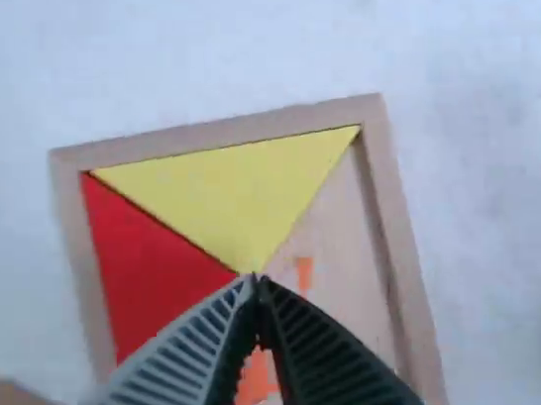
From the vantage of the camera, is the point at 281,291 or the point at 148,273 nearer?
the point at 281,291

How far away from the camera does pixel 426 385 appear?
157 millimetres

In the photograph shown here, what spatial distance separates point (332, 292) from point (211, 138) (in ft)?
0.232

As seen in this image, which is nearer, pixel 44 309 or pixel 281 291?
pixel 281 291

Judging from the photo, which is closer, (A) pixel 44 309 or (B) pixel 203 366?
(B) pixel 203 366

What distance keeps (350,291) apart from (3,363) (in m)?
0.129

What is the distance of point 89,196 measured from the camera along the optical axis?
0.162m

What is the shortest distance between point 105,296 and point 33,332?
3.1 centimetres

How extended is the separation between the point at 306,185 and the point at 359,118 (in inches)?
1.23

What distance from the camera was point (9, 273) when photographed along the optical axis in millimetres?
167

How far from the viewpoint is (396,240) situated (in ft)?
0.525

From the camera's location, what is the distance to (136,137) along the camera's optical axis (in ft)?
0.534

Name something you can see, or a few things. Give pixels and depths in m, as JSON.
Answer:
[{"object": "large red triangle", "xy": [144, 261], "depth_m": 0.159}, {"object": "square wooden tray", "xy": [393, 231], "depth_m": 0.160}, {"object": "large yellow triangle", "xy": [230, 190], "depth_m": 0.159}]

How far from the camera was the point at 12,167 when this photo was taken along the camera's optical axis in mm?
168

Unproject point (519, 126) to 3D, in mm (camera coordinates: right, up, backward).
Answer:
(90, 28, -161)

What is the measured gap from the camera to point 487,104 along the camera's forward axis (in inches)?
6.35

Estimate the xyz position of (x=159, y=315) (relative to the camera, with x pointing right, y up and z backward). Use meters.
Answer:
(-0.039, -0.040, -0.158)

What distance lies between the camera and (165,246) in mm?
159
